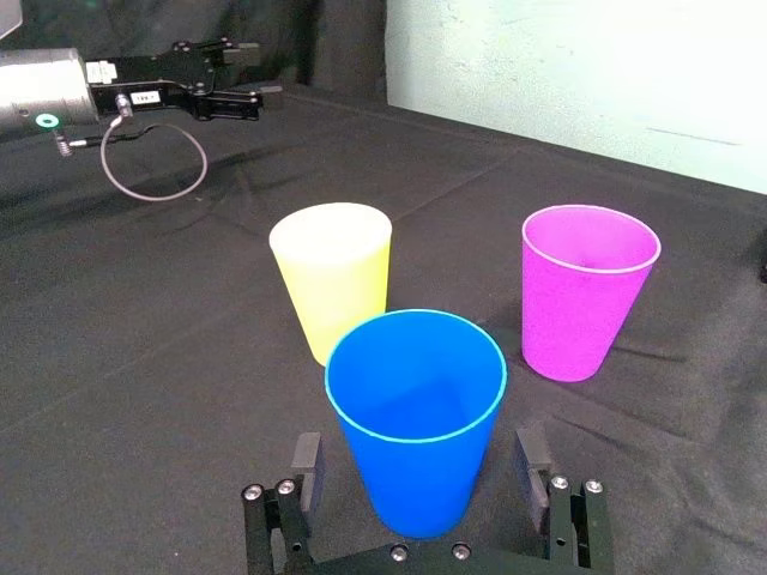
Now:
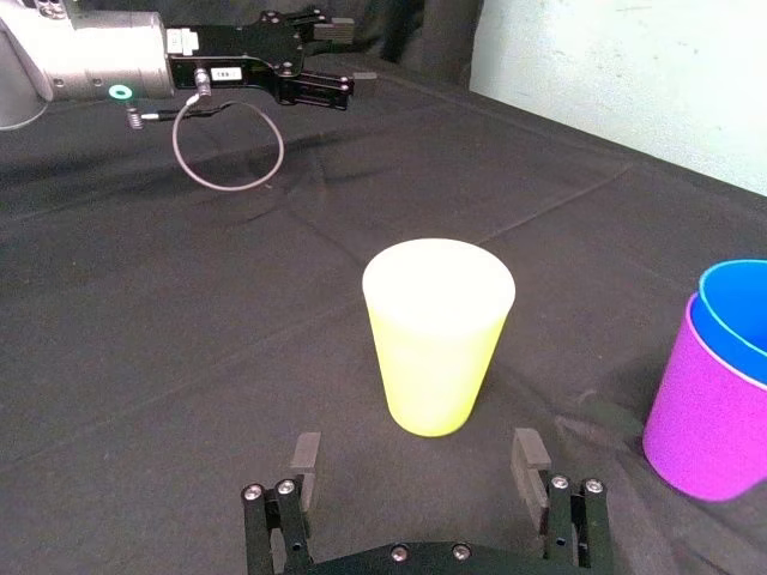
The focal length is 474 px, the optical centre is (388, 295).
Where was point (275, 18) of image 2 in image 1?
[185, 47]
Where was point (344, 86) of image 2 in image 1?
[253, 99]
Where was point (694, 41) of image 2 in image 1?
[568, 44]
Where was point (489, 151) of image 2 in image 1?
[398, 150]
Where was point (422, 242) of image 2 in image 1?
[320, 207]
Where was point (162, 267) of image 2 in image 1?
[103, 275]
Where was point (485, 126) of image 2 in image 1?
[395, 130]
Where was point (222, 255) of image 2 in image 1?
[159, 259]
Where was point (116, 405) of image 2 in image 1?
[70, 387]
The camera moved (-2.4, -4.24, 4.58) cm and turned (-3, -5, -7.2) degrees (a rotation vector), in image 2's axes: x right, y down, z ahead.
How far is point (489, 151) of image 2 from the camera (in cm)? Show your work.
In image 1: (398, 150)
Lens distortion: small
Corrected for the turn = (398, 150) rotated by (3, 5, 7.2) degrees = (460, 126)
Parallax in x = 460 - 489 = -29 px
Pixels from centre = 460 - 388 = 72 px
Depth = (focal length * move right - pixels from centre * move ahead) / parallax = (474 * (-2.4) - 72 * 4.58) / (-29) = (-1137.6 - 329.76) / (-29) = -1467.36 / (-29) = 50.6 cm
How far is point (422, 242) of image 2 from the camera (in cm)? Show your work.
In image 1: (320, 207)
Lens distortion: small
Corrected for the turn = (320, 207) rotated by (3, 5, 7.2) degrees = (374, 177)
Parallax in y = 177 - 242 = -65 px
Pixels from centre = 177 - 295 = -118 px
Depth = (focal length * move down - pixels from centre * move ahead) / parallax = (474 * (-4.24) - (-118) * 4.58) / (-65) = (-2009.76 - (-540.44)) / (-65) = -1469.32 / (-65) = 22.6 cm
